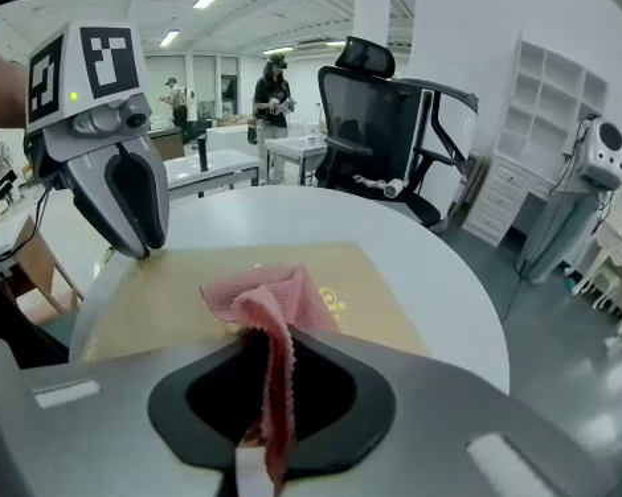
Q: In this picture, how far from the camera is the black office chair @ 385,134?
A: It's roughly 107.6 cm from the lens.
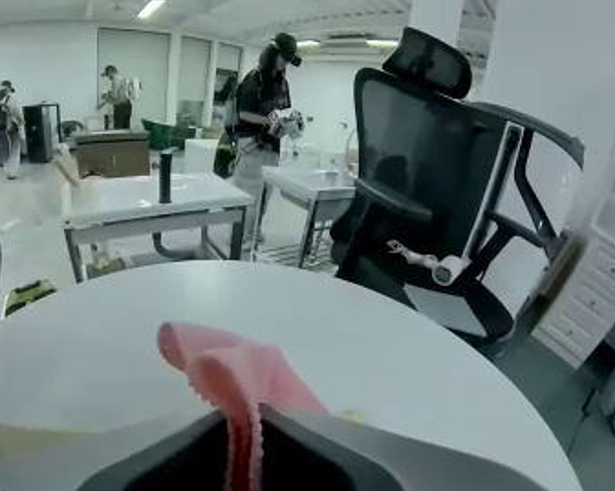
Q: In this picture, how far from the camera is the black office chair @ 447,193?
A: It's roughly 110.9 cm from the lens.
